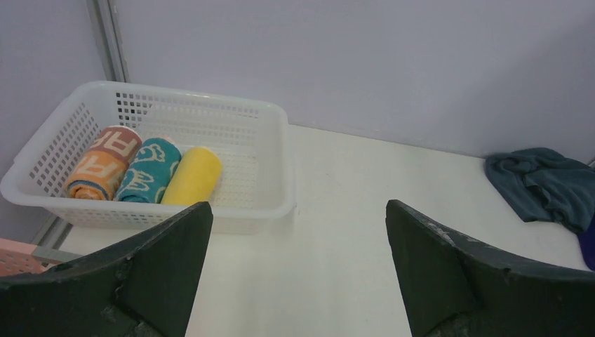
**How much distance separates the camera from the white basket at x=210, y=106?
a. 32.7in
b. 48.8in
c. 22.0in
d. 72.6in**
c

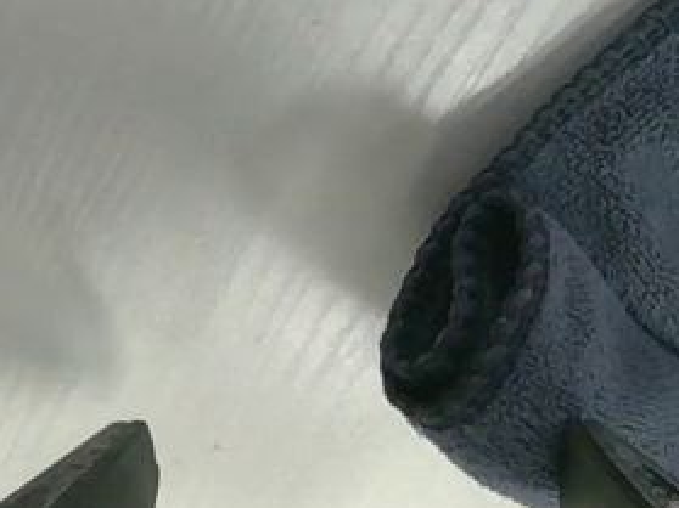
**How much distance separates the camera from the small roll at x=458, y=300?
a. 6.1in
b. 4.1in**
a

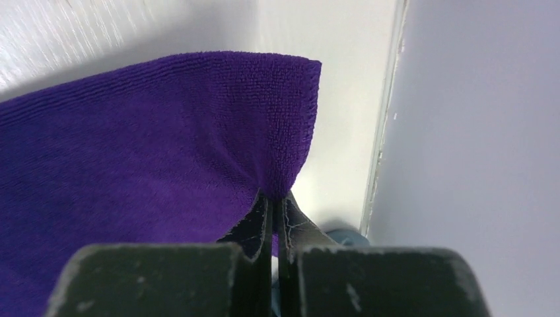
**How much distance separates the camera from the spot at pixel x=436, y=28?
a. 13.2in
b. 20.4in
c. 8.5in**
c

